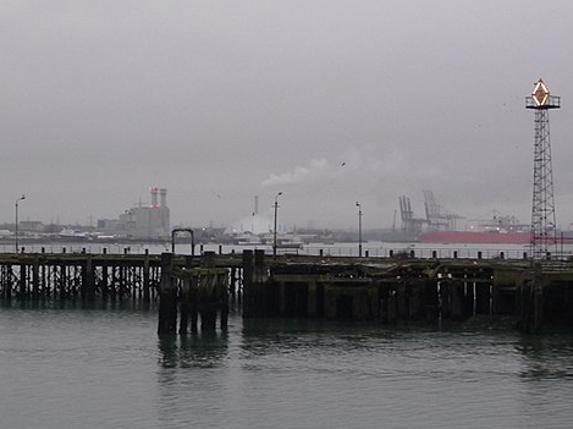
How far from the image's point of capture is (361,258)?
80.3 m

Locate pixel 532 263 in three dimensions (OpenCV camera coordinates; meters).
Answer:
(15.79, 3.16, 68.49)

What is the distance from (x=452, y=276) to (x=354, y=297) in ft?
21.0

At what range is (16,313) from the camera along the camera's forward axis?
73.8 meters

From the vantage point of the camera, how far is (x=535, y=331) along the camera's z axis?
5810 centimetres

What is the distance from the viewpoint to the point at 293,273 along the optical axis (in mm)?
67906

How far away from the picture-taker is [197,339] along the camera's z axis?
5594 centimetres

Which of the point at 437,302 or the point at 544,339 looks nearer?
the point at 544,339

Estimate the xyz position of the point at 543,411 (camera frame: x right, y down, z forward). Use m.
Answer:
(9.00, 6.93, 37.39)

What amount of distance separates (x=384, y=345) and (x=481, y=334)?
8017 millimetres

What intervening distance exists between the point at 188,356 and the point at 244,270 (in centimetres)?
1633

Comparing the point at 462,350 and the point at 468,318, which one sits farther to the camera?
the point at 468,318

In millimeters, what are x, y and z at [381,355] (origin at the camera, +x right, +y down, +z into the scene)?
(4571, 6781, 50629)

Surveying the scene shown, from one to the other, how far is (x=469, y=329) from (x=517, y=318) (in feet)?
11.7

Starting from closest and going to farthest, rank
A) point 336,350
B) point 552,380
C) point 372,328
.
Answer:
point 552,380
point 336,350
point 372,328

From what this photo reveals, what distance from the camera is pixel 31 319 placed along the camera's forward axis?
69.0 meters

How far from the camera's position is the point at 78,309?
77416 millimetres

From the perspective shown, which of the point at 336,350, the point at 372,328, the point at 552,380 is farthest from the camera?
the point at 372,328

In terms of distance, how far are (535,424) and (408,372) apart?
1073 centimetres

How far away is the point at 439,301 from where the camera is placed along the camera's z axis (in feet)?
222

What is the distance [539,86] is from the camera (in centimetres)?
8079

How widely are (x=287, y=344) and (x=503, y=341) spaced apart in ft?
38.1

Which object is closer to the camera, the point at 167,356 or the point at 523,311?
the point at 167,356
